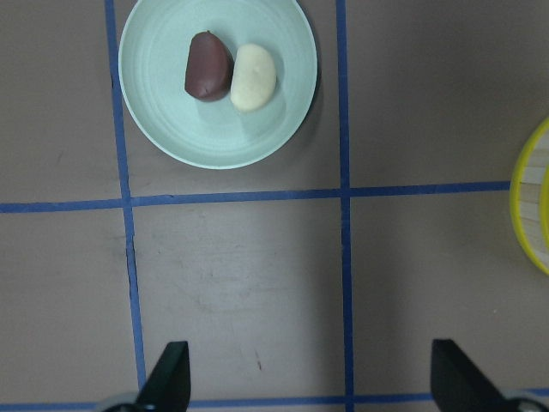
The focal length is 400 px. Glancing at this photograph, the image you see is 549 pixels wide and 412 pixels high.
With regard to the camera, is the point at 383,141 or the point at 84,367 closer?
the point at 383,141

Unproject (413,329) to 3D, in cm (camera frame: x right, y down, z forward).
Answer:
(15.4, 13.8, 45.1)

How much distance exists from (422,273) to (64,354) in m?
0.421

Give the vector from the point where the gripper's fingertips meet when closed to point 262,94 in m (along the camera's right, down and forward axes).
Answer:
(-0.027, -0.167, 0.225)

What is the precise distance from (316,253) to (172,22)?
287mm

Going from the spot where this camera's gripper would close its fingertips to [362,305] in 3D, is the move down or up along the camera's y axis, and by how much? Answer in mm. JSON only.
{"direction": "down", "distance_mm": 53}

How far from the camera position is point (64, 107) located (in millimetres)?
428

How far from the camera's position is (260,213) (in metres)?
0.438

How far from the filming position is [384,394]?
461mm

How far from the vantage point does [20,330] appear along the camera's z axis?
0.460 m

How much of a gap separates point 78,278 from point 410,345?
38.5 centimetres

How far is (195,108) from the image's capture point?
1.386 ft

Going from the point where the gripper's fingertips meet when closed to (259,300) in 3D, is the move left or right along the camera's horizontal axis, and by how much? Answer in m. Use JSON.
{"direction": "left", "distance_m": 0.032}

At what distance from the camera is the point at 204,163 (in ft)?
1.349

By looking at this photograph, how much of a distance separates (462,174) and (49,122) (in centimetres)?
45.0

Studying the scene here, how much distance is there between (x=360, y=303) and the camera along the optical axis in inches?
17.66

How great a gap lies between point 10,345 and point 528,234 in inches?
23.10

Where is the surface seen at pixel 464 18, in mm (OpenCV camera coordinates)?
(193, -195, 408)

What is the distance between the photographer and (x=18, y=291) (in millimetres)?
454

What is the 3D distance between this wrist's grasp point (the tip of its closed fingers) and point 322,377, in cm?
33.3

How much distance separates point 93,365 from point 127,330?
6.0 cm

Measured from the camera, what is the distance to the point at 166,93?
421 millimetres

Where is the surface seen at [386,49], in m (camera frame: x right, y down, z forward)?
(0.114, -0.164, 0.413)

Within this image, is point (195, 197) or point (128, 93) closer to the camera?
point (128, 93)

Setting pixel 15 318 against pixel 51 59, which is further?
pixel 15 318
